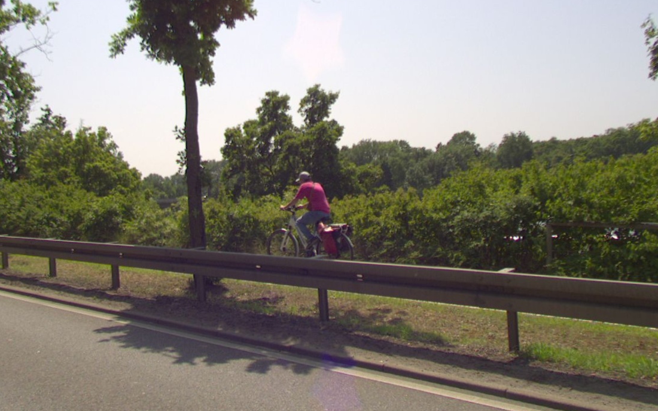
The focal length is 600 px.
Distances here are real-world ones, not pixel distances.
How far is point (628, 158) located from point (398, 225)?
11.6ft

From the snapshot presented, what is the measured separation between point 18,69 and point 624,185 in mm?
14497

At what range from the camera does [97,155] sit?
2313 centimetres

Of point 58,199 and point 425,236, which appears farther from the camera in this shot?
point 58,199

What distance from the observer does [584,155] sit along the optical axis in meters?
9.44

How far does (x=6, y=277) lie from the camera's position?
9986 mm

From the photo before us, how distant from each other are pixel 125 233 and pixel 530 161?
406 inches

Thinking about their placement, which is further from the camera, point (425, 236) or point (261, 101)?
point (261, 101)

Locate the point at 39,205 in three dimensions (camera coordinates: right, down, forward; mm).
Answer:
(-9859, 1, 19296)

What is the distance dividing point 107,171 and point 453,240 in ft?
54.2

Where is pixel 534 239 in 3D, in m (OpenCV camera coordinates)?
(3.05, 0.49, 9.46)

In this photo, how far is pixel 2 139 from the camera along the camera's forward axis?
1079 inches

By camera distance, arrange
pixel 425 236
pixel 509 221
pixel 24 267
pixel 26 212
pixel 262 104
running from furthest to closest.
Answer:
pixel 262 104, pixel 26 212, pixel 24 267, pixel 425 236, pixel 509 221

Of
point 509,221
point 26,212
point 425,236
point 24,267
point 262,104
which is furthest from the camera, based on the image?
point 262,104

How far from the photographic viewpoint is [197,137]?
28.0 feet

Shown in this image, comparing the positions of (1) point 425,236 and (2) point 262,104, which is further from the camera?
(2) point 262,104

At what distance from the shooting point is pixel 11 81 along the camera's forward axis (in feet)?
62.5

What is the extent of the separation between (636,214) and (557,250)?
2103 mm

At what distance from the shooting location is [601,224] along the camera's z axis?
849 cm

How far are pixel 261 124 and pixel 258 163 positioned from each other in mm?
2082

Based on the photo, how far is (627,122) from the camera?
12254 millimetres

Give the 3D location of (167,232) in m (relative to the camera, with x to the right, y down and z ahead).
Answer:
(-4.01, 0.65, 14.44)

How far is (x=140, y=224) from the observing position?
16.6 meters
